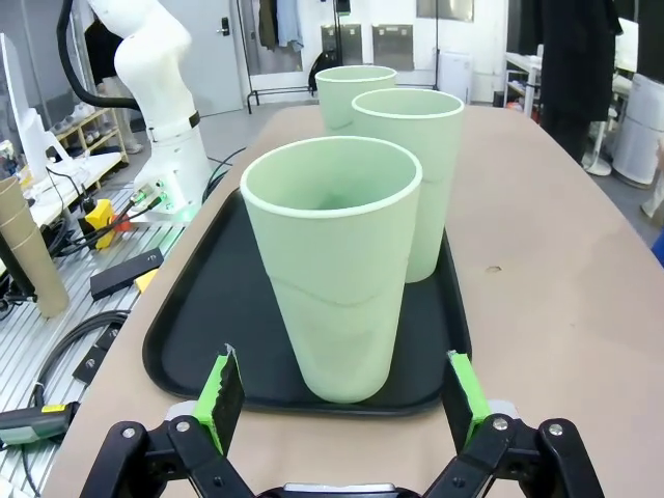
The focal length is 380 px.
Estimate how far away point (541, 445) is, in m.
0.081
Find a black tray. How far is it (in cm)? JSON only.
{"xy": [220, 303], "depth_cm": 33.1}
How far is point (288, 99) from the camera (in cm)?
390.8
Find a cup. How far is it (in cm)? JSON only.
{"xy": [330, 175], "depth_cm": 21.7}
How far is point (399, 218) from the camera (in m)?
0.157
